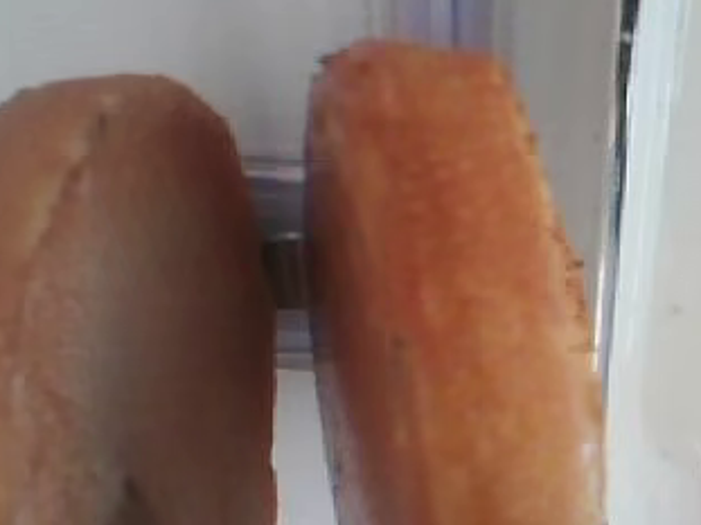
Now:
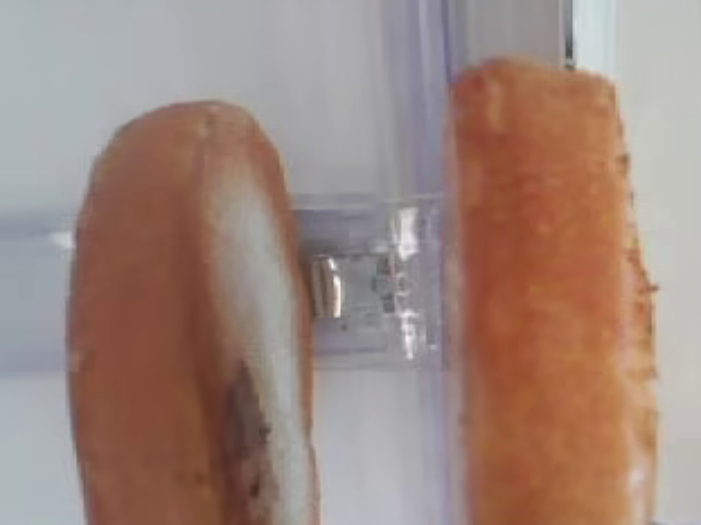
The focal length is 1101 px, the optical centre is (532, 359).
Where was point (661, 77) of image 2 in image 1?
out of view
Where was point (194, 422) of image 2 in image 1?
out of view
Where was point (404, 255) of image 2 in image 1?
hidden
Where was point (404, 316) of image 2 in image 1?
hidden
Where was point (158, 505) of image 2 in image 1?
out of view
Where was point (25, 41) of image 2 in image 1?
out of view
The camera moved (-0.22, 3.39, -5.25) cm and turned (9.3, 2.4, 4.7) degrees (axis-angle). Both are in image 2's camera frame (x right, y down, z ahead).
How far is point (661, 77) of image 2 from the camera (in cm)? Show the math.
Match in image 1: out of view, so can't triangulate
Depth by eye ≈ 22.0 cm
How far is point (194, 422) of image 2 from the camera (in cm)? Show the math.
Match in image 1: out of view, so can't triangulate
Depth by eye ≈ 14.2 cm
